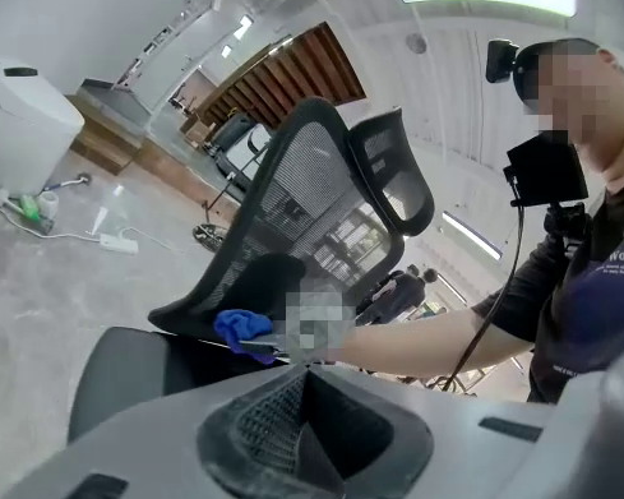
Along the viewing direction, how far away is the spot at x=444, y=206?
3285mm
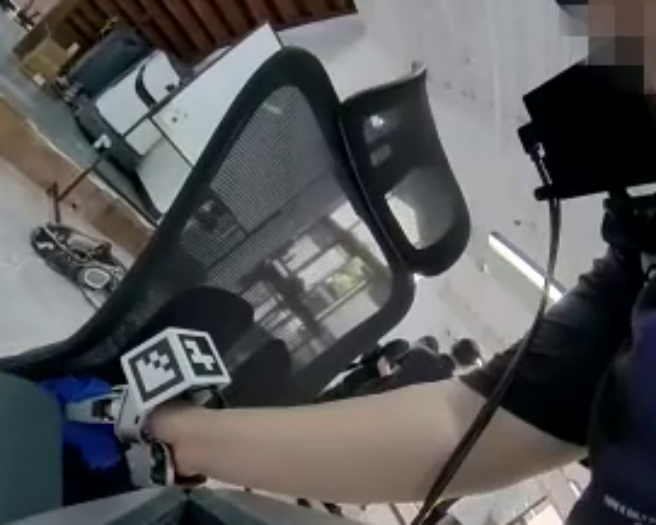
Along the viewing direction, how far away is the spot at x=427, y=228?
663mm
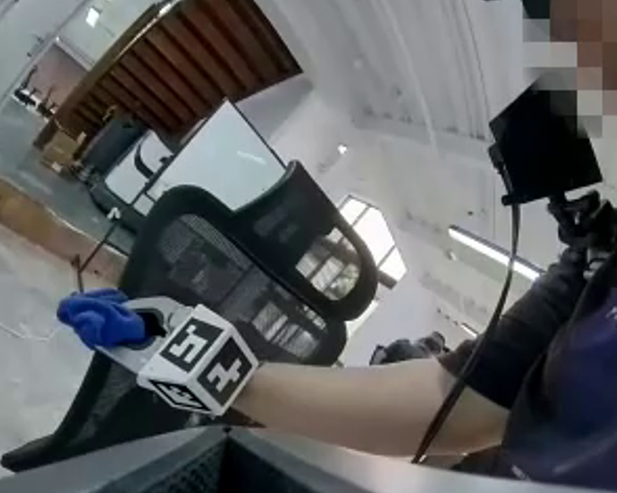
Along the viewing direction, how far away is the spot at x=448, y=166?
3160mm
